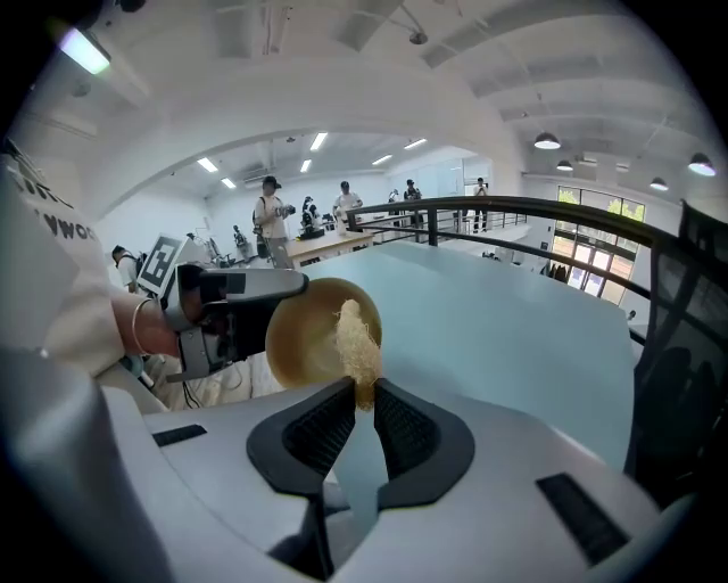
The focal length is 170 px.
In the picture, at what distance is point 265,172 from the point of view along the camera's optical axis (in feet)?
15.635

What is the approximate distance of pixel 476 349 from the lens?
0.301 meters

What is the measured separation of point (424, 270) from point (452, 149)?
676.7cm

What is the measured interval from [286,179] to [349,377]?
23.386 feet

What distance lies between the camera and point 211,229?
15.842ft

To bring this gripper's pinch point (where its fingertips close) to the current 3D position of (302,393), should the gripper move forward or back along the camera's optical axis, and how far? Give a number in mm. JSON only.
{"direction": "back", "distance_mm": 25}

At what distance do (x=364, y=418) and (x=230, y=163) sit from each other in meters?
6.617

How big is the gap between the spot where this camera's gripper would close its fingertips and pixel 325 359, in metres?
0.084

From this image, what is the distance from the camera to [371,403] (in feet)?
0.334

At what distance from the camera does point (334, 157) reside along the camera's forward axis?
16.967 feet

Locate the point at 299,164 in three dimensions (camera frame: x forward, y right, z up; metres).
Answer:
(5.072, -2.257, 4.657)

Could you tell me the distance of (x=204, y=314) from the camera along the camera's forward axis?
14.6cm

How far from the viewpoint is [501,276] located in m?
0.546

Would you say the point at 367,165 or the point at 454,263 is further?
the point at 367,165

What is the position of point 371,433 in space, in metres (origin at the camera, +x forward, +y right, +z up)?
(0.213, 0.013, -0.206)

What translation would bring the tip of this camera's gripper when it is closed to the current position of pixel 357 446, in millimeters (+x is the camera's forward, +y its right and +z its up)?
(91, 0, -166)

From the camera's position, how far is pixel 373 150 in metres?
5.040

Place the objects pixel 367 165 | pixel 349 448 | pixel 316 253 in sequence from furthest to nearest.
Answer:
pixel 367 165, pixel 316 253, pixel 349 448

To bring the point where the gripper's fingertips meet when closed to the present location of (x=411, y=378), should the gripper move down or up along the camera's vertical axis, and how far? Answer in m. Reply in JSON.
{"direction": "down", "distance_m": 0.095}

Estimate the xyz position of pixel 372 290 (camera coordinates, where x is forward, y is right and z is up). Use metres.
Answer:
(0.587, 0.034, 0.011)

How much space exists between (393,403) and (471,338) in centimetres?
32.8

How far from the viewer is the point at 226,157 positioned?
10.698 ft

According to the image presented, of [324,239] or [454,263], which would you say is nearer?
[454,263]

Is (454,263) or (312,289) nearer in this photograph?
(312,289)

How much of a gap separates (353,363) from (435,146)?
23.794 feet

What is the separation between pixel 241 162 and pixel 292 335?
653.1cm

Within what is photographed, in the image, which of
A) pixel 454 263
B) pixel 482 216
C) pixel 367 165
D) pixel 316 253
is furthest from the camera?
pixel 367 165
